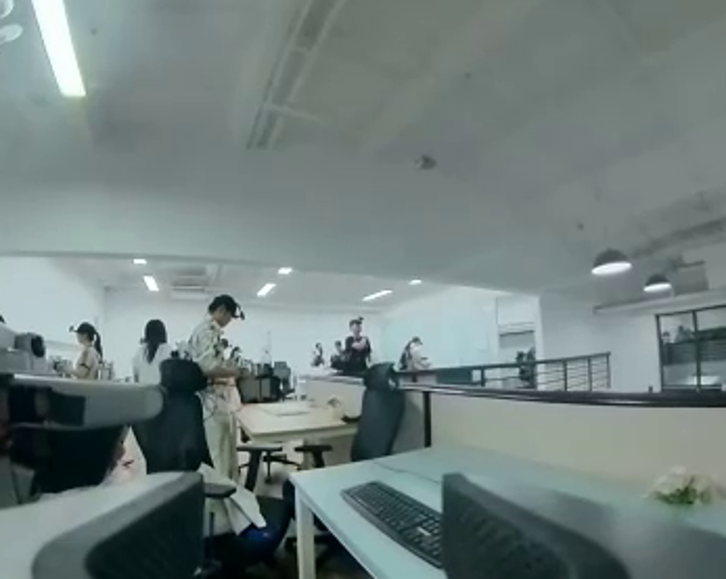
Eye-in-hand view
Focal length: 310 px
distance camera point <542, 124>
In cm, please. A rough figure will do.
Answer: Maybe 320 centimeters.
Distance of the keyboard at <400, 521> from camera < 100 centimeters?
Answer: Yes.
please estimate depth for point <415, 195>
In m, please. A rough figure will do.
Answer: About 4.08 meters from the camera.
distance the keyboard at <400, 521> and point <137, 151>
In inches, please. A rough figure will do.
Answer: They're about 143 inches apart.
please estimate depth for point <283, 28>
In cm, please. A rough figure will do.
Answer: Looks like 185 centimeters.
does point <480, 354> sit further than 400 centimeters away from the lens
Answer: Yes.
